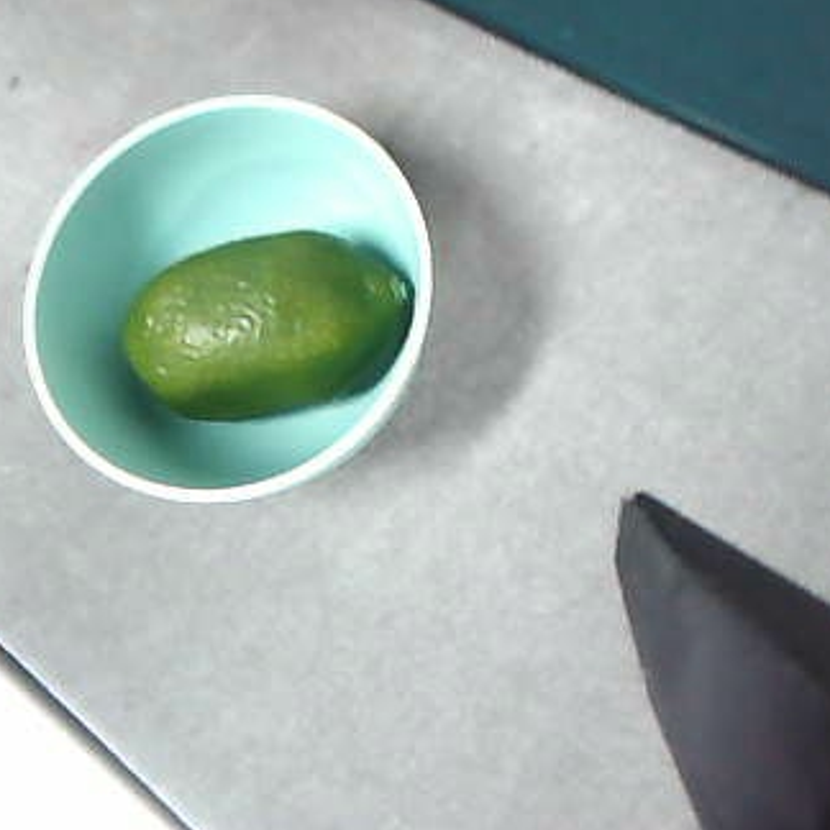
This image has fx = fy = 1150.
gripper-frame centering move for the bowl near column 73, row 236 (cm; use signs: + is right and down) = [-6.0, 4.7]
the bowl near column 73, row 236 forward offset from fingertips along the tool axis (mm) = 222
